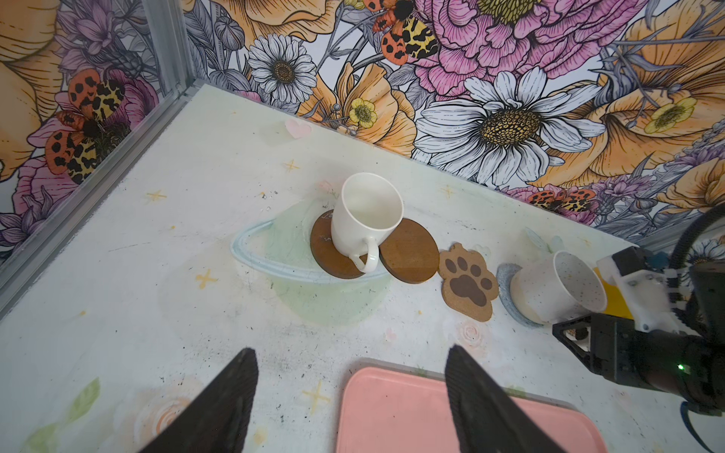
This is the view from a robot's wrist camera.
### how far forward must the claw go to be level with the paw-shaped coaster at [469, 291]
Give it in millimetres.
262 millimetres

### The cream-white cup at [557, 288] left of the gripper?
nope

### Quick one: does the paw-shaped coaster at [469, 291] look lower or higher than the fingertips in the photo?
higher

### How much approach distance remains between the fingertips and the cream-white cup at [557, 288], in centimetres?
21.7 centimetres

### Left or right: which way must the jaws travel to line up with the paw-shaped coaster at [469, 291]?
right

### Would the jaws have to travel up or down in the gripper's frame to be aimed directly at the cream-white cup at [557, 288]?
down

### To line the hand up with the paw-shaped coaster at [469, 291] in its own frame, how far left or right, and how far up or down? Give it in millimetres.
right: 196 millimetres, down: 202 millimetres

